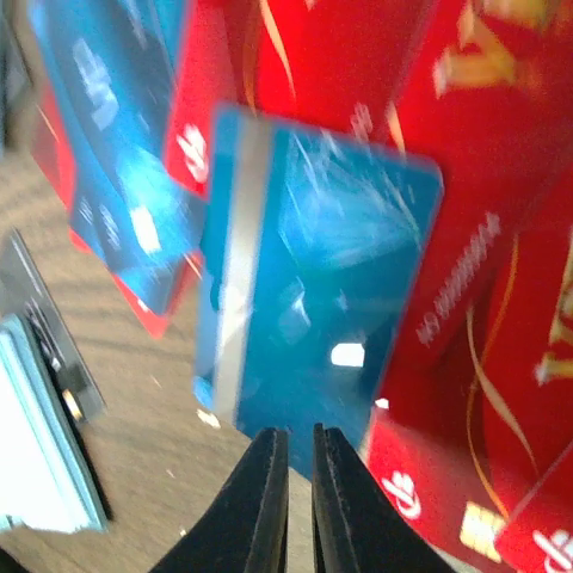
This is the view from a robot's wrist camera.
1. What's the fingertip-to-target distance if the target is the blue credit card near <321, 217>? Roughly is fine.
Around 49 mm, I'd say.
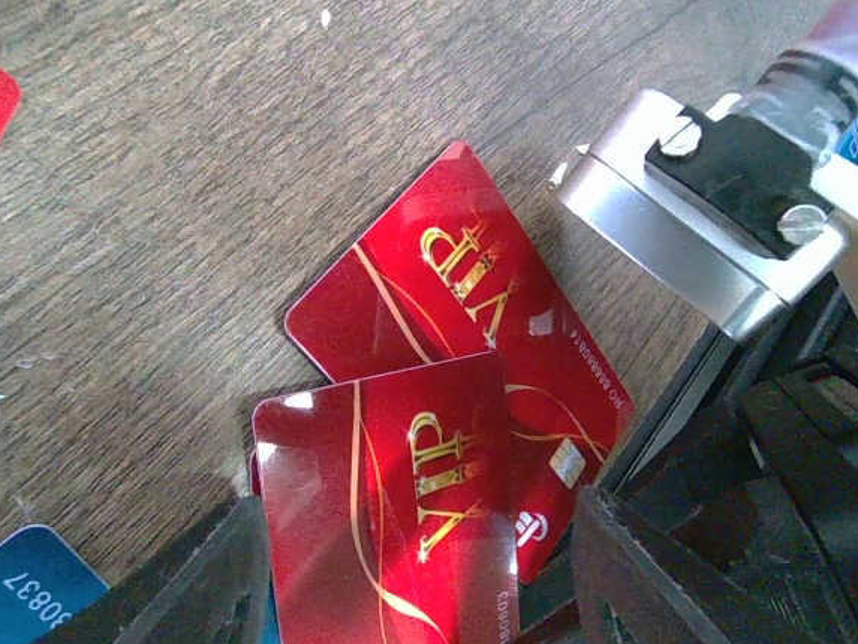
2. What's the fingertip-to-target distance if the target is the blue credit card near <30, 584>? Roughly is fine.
Around 57 mm, I'd say.
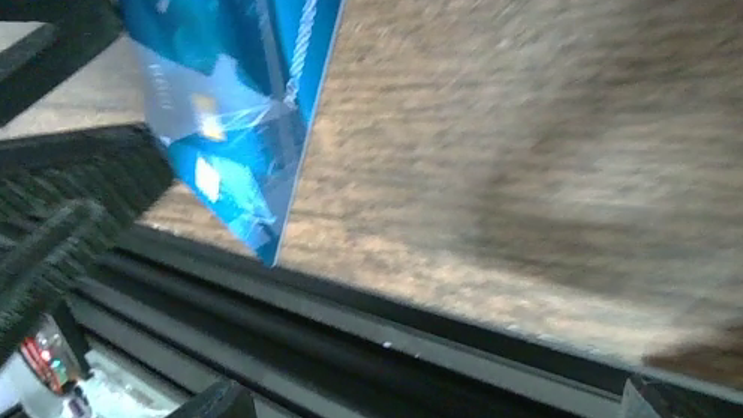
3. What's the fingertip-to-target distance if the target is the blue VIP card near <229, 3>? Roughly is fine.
Around 85 mm, I'd say.
